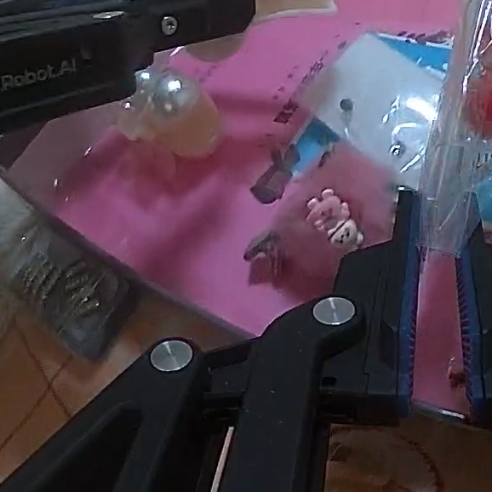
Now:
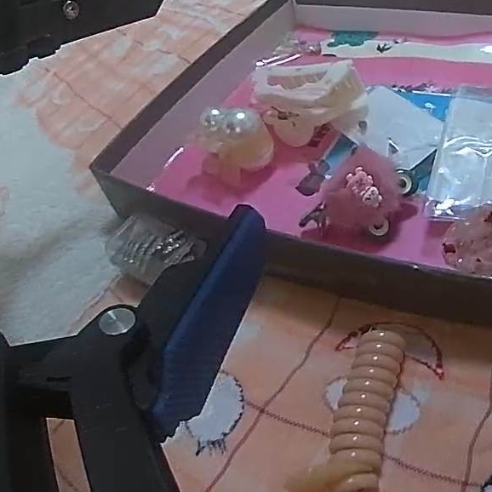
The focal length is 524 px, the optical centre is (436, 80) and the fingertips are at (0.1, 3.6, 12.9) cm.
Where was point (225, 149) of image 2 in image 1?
[153, 133]
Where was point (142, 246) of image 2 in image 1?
[39, 277]
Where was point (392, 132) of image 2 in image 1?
[389, 116]
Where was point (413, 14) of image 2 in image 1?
out of view
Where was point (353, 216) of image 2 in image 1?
[319, 258]
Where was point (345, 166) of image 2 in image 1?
[313, 176]
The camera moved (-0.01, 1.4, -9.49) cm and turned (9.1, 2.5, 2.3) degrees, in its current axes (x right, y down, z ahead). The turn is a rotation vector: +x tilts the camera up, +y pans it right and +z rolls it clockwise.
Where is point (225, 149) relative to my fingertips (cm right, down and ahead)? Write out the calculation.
Match in image 1: (153, 133)
Lens distortion: too large to triangulate
Depth ≈ 25.7 cm
Right of the camera ≈ -11.0 cm
Down from the camera ≈ 3.6 cm
From the fingertips = (right, down, depth) - fingertips = (-11.0, 3.6, 25.7) - (0.1, 3.6, 12.9) = (-11.1, 0.0, 12.8) cm
Between the fingers? no
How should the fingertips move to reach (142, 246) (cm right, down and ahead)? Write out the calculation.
Match in image 1: (39, 277)
Lens distortion: too large to triangulate
Depth ≈ 20.1 cm
Right of the camera ≈ -13.3 cm
Down from the camera ≈ 7.5 cm
From the fingertips = (right, down, depth) - fingertips = (-13.3, 7.5, 20.1) - (0.1, 3.6, 12.9) = (-13.4, 3.9, 7.2) cm
Between the fingers? no
